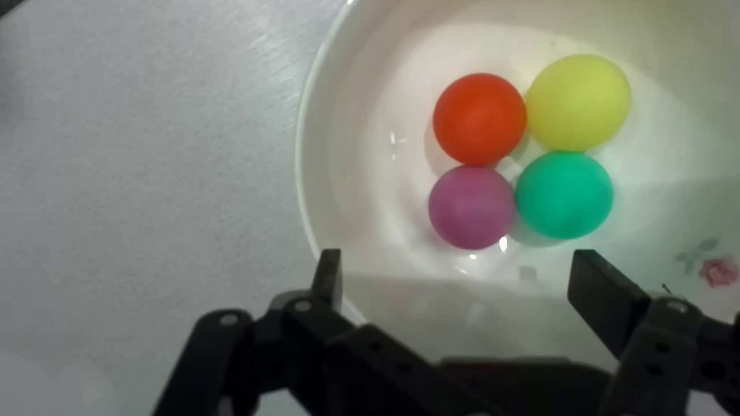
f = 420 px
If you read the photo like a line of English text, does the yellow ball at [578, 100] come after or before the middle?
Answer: after
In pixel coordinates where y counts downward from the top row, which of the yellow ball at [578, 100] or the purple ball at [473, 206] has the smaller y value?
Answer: the yellow ball
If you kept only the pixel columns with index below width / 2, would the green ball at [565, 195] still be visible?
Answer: no
